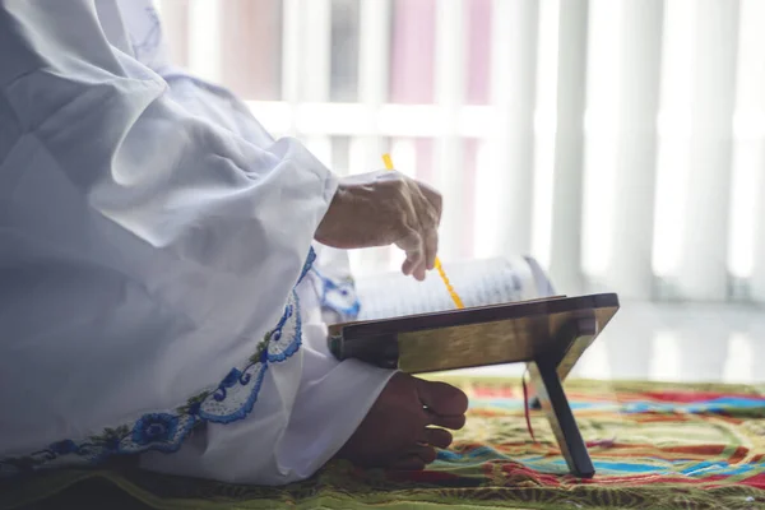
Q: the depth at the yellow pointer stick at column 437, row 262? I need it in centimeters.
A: Depth: 144.8cm.
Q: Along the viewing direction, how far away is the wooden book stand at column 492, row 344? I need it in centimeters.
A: The camera is 132.2cm from the wooden book stand at column 492, row 344.
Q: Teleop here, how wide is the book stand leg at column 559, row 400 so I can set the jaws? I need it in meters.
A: Just about 0.026m.
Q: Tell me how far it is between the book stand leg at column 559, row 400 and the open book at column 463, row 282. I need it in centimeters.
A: Straight line: 17.6cm.
